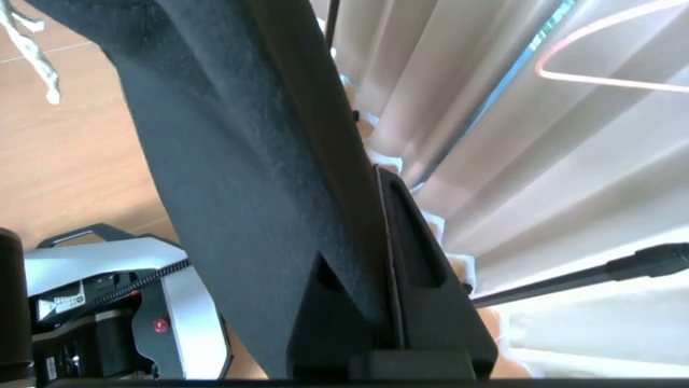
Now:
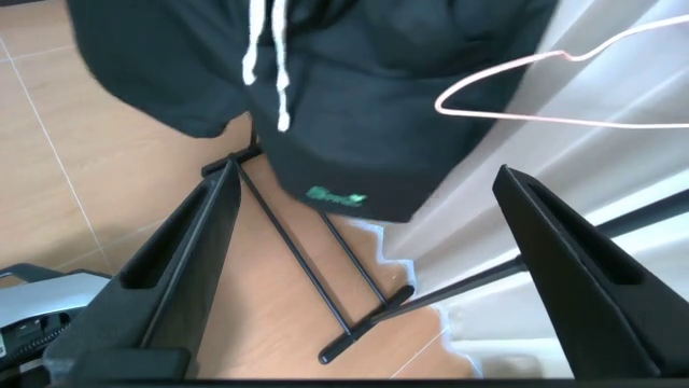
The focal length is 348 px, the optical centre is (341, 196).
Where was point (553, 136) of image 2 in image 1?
[667, 122]
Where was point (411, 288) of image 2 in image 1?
[470, 287]
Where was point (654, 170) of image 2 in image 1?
out of view
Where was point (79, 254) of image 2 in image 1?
[150, 221]
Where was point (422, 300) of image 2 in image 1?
[482, 300]
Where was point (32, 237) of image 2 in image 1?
[113, 201]
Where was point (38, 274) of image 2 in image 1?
[115, 234]
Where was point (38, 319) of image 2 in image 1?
[111, 275]
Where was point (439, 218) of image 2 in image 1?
[509, 213]
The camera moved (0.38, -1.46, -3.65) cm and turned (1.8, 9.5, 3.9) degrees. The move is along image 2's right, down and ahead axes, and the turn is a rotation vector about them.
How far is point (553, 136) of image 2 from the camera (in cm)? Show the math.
In image 1: (667, 122)
Lens distortion: too large to triangulate
Estimated depth ≈ 62.4 cm
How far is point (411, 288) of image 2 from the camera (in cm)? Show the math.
In image 1: (470, 287)
Lens distortion: small
Without the rotation = (470, 287) rotated by (-1.8, -9.5, -3.9) degrees = (414, 287)
Shift in x = 414 - 411 = 3 px, too small to triangulate
Estimated depth ≈ 125.5 cm
